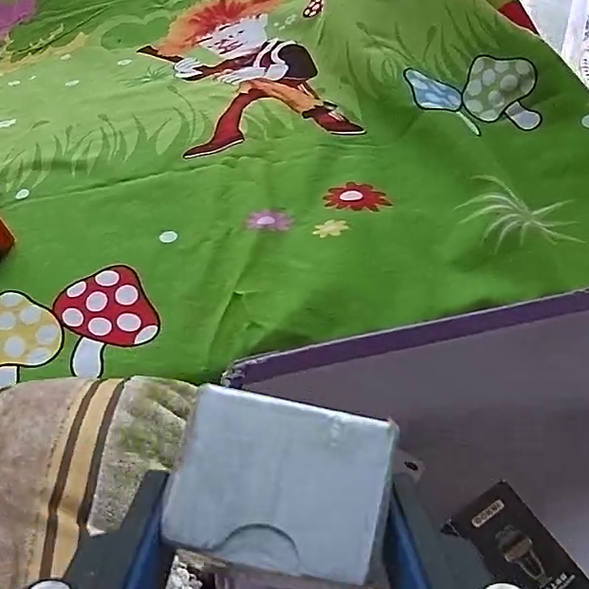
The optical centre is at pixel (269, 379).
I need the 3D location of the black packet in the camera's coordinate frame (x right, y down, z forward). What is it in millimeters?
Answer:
(117, 107, 252)
